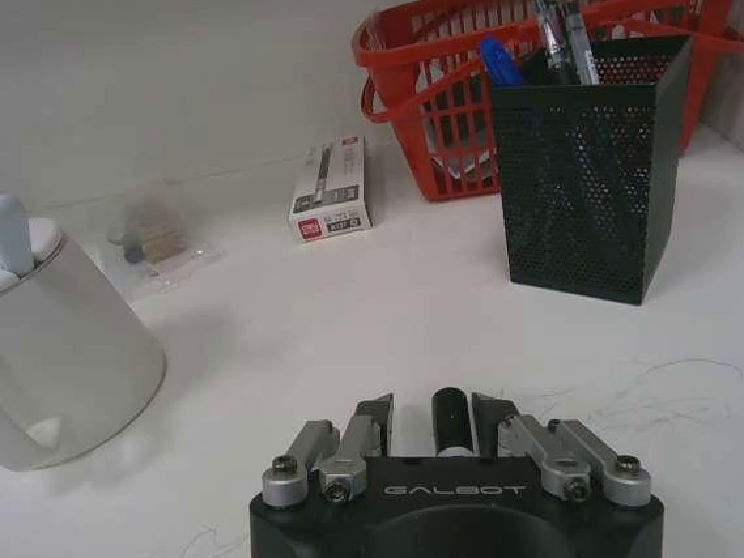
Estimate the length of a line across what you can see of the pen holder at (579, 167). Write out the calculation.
Real span ~ 12.5 cm
Endpoints: (566, 290), (594, 44)
Span in pixels = sqrt((594 - 566)**2 + (290 - 44)**2) = 248 px
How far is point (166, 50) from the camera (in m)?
0.458
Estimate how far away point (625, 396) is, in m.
0.213
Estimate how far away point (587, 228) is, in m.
0.242
